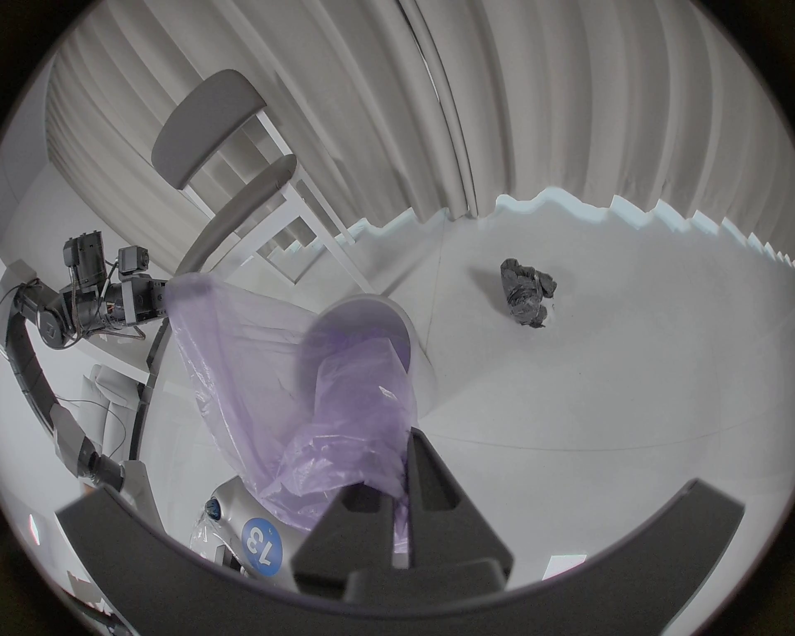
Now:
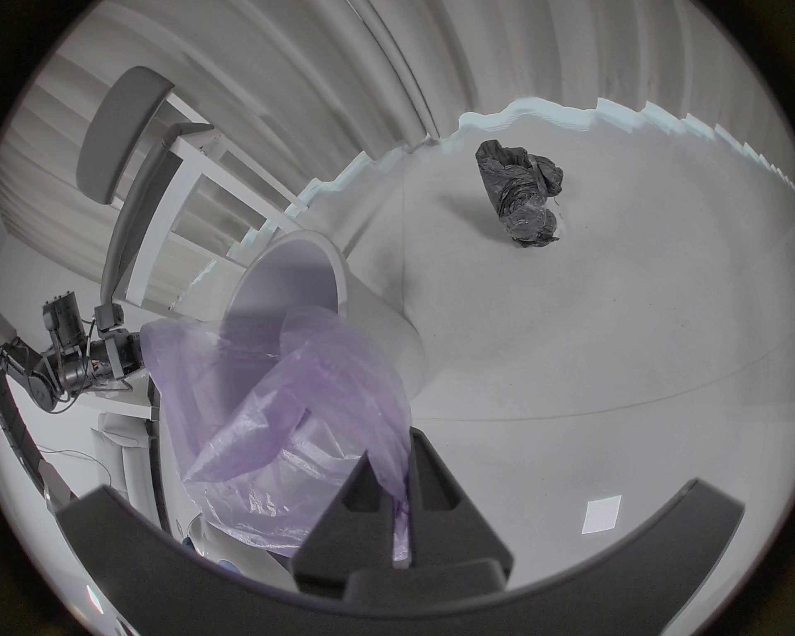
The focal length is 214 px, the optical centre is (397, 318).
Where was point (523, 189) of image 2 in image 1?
[526, 291]
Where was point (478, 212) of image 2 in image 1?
[494, 289]
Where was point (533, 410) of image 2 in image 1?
[505, 440]
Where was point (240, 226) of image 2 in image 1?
[288, 238]
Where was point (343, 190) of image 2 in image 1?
[388, 236]
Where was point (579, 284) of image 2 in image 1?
[556, 358]
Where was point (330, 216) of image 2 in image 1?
[375, 257]
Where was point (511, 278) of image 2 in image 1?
[507, 345]
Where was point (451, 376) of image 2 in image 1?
[453, 406]
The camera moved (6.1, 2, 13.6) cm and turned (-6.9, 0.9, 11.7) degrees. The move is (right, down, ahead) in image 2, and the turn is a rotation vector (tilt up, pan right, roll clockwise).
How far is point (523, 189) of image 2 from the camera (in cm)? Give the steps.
In image 1: (526, 291)
Lens distortion: too large to triangulate
Depth ≈ 21.8 cm
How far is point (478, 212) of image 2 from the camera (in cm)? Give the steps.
In image 1: (494, 289)
Lens distortion: too large to triangulate
Depth ≈ 38.5 cm
